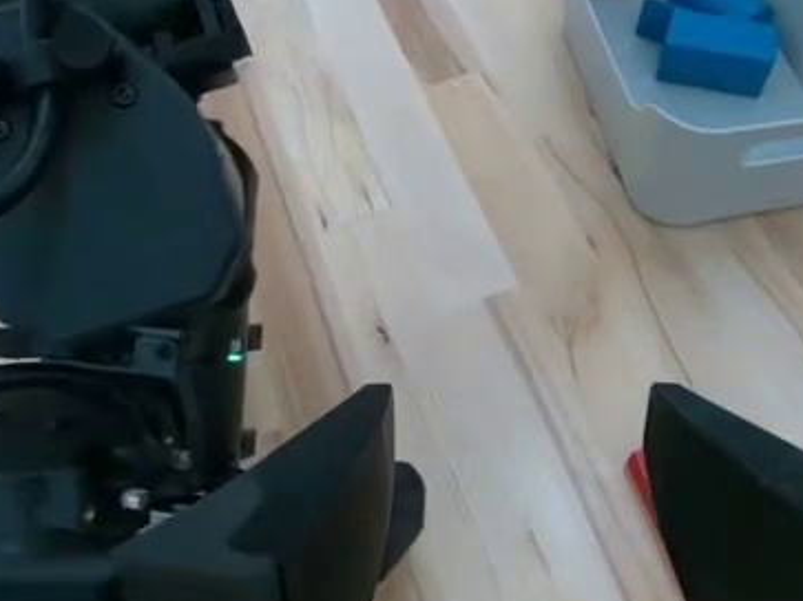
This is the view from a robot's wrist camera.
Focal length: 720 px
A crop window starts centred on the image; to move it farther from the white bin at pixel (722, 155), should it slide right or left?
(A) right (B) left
B
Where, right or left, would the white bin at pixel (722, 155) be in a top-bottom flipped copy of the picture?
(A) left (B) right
B
